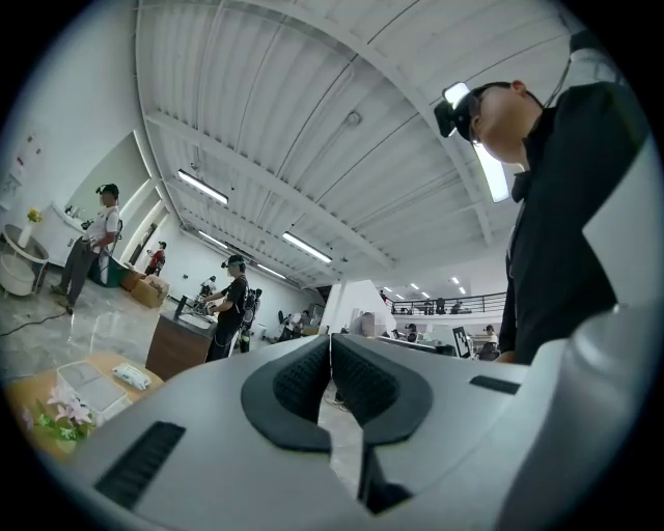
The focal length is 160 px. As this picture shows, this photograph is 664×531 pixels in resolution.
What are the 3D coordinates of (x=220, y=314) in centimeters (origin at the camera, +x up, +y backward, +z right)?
(-63.4, -150.1, -123.3)

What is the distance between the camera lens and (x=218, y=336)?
4.513 feet

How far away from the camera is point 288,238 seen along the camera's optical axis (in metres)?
3.101

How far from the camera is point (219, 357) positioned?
1.318 metres

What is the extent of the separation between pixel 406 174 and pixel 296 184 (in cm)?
156.2

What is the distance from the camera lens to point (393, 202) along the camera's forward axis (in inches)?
80.79

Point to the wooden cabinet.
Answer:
(175, 351)

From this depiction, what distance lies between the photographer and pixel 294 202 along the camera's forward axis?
232.9 centimetres

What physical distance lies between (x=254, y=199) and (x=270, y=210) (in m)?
0.373

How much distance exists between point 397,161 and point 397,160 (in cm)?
1.2

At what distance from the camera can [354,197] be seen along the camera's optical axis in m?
2.193

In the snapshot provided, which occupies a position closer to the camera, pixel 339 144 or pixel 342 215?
pixel 339 144

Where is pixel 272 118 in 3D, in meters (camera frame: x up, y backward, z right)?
(1.625, -1.385, -0.663)

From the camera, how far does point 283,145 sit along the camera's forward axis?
1.695m

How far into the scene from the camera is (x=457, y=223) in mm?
1944

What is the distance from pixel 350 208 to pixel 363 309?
3.997 meters

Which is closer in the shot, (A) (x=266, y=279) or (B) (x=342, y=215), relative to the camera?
(B) (x=342, y=215)

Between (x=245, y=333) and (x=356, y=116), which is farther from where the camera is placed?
(x=245, y=333)
